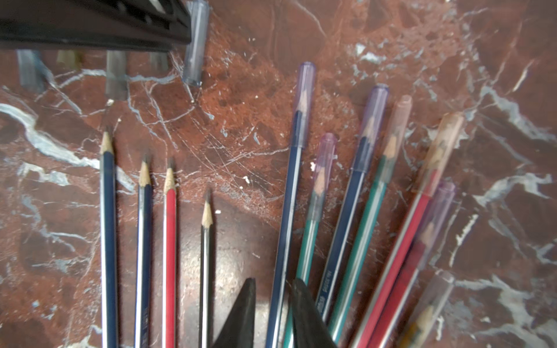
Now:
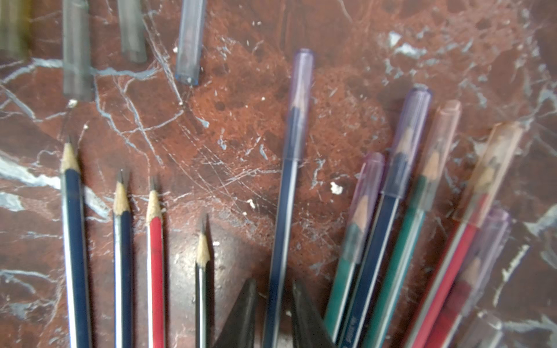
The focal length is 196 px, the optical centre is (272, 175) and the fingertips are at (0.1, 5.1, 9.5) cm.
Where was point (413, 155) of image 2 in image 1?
[374, 139]
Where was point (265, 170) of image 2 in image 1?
[258, 153]
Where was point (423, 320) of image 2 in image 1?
[386, 276]
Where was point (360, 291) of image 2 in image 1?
[334, 250]
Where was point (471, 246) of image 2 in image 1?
[425, 212]
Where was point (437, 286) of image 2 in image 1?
[397, 247]
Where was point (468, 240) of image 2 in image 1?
[423, 207]
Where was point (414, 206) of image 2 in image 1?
[377, 180]
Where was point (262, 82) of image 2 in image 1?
[256, 84]
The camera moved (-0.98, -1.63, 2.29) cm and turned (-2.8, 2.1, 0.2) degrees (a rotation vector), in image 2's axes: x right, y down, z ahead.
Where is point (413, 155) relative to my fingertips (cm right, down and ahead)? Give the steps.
Match in image 1: (374, 139)
Lens distortion: small
Corrected for the turn = (374, 139) rotated by (2.8, -2.1, -0.2) degrees = (366, 129)
Parallax in x = 366 - 413 = -47 px
Pixels from centre = 366 - 272 = 94 px
Depth = (focal length * move right - pixels from centre * move ahead) / parallax = (196 * (-0.98) - 94 * 2.29) / (-47) = (-192.08 - 215.26) / (-47) = -407.34 / (-47) = 8.7 cm
Right of the camera = (x - centre x) * depth / focal length = (413 - 272) * 8.7 / 196 = 6.3 cm
Down from the camera = (y - centre y) * depth / focal length = (155 - 175) * 8.7 / 196 = -0.9 cm
From the fingertips = (right, down, depth) - fingertips = (6.3, -0.9, 8.7) - (0.1, 5.1, 9.5) = (6.2, -6.0, -0.8) cm
Would closing now pinch that exact spot? no
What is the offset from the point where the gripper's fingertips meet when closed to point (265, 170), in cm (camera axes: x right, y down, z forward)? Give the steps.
Match in image 1: (258, 153)
Lens distortion: small
Corrected for the turn = (258, 153) rotated by (2.8, -2.1, -0.2) degrees = (251, 143)
Parallax in y = 143 - 170 = -27 px
Pixels from centre = 143 - 175 = -32 px
Depth = (focal length * move down - pixels from centre * move ahead) / parallax = (196 * (-1.63) - (-32) * 2.29) / (-27) = (-319.48 - (-73.28)) / (-27) = -246.2 / (-27) = 9.1 cm
Right of the camera = (x - centre x) * depth / focal length = (265 - 272) * 9.1 / 196 = -0.3 cm
Down from the camera = (y - centre y) * depth / focal length = (170 - 175) * 9.1 / 196 = -0.2 cm
From the fingertips = (right, down, depth) - fingertips = (-0.3, -0.2, 9.1) - (0.1, 5.1, 9.5) = (-0.4, -5.3, -0.4) cm
Would closing now pinch that exact spot? no
